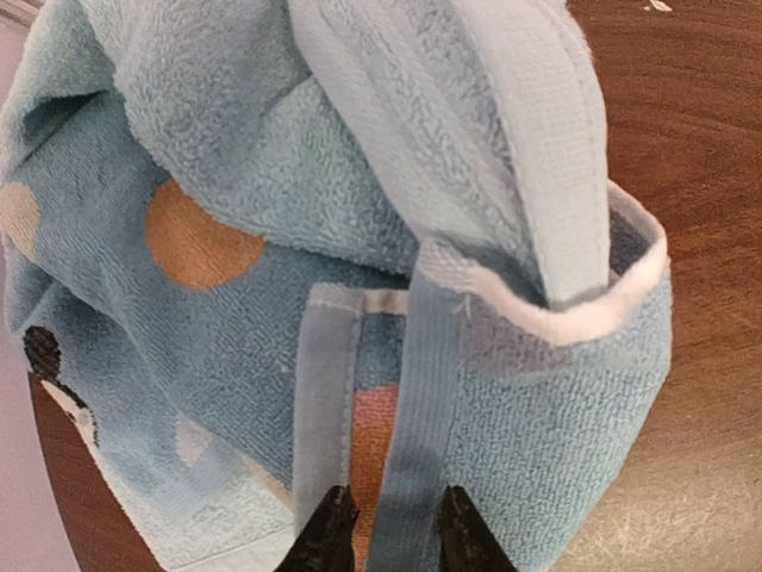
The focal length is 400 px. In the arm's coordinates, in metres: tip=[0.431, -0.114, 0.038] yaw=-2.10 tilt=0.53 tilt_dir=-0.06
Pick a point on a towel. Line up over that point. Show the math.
Towel: pixel (257, 310)
Spot straight below the gripper: (395, 506)
Gap right in the picture ≈ -0.037 m
Gap up in the picture ≈ 0.050 m
Picture right, in the arm's axes = (cos(yaw), sin(yaw)) = (cos(-2.10), sin(-2.10)) = (-0.505, -0.863)
Picture up, in the arm's axes = (-sin(yaw), cos(yaw)) = (0.863, -0.505)
Move = gap right × picture right + gap up × picture up = -0.037 × (-0.505, -0.863) + 0.050 × (0.863, -0.505) = (0.062, 0.007) m
Target = tip + move = (0.431, -0.114) + (0.062, 0.007) = (0.493, -0.107) m
Length of the move = √(0.062² + 0.007²) = 0.062 m
Already lined up (within 0.02 m)? 0.062 ≥ 0.02, so no
